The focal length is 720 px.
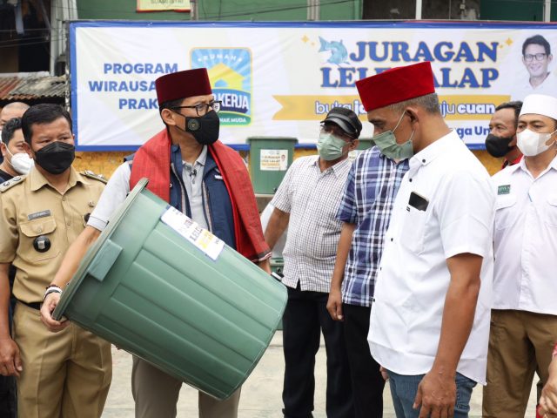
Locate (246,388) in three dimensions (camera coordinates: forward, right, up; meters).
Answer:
(4.90, -0.21, -1.22)

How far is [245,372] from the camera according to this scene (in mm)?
2324

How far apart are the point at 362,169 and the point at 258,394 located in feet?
6.38

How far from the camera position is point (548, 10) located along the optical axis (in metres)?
15.5

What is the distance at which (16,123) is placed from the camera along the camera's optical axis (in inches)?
165

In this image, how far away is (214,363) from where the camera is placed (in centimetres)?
228

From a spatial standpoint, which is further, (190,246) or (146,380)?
(146,380)

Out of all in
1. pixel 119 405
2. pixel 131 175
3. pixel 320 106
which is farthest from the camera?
pixel 320 106

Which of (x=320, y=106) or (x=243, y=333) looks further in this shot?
(x=320, y=106)

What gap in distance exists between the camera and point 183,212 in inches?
113

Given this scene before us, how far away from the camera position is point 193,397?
184 inches

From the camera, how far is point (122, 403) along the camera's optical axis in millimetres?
4578

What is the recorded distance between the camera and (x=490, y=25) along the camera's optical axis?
11281 millimetres

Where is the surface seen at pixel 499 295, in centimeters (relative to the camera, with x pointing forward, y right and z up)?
(343, 105, -41)

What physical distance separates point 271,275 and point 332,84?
8.78 meters

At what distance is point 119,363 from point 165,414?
2551 millimetres

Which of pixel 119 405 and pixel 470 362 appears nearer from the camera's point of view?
pixel 470 362

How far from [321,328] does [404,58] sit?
747cm

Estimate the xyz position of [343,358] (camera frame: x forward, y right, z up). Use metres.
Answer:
(4.02, 0.36, -0.83)

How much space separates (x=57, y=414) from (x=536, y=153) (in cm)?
246

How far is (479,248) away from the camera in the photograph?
2113mm

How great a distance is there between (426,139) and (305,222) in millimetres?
1845

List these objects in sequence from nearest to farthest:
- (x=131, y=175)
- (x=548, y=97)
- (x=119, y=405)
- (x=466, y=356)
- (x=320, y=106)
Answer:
(x=466, y=356) < (x=131, y=175) < (x=548, y=97) < (x=119, y=405) < (x=320, y=106)
